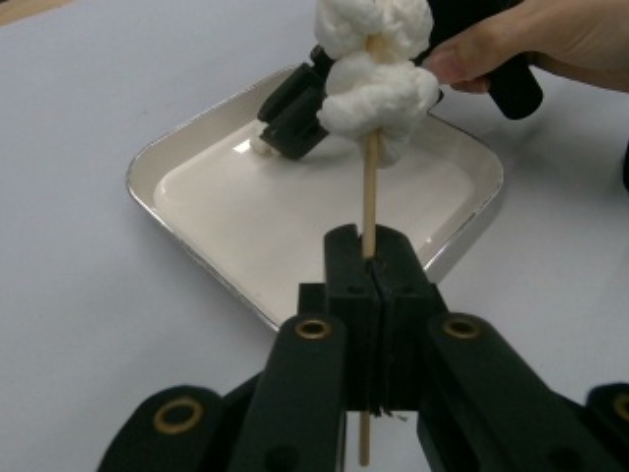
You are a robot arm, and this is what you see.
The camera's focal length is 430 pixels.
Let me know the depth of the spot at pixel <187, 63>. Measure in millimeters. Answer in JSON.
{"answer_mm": 306}
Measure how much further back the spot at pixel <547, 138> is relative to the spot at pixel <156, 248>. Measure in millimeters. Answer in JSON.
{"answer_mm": 52}
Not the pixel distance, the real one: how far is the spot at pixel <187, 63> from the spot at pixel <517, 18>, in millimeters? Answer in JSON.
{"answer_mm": 223}
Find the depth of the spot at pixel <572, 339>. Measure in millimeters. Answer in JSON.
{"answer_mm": 179}
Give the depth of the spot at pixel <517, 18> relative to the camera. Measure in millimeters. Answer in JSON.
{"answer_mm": 168}
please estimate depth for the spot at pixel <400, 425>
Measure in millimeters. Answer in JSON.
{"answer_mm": 157}
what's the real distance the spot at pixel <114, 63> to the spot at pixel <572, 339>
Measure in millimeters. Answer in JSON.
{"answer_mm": 329}
